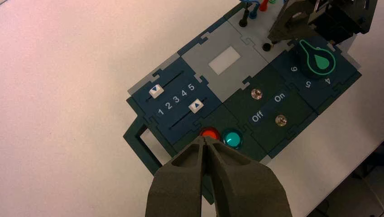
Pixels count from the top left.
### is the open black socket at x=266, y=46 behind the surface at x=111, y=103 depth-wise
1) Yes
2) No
2

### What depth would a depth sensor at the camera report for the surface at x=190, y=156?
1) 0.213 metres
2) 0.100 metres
2

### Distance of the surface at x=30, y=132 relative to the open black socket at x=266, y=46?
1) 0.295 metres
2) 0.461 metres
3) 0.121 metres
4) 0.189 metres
2

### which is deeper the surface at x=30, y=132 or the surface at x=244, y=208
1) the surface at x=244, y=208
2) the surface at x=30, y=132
2

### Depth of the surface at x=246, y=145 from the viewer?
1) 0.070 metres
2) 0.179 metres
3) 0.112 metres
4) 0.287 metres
4

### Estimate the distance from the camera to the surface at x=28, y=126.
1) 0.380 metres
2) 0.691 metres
1

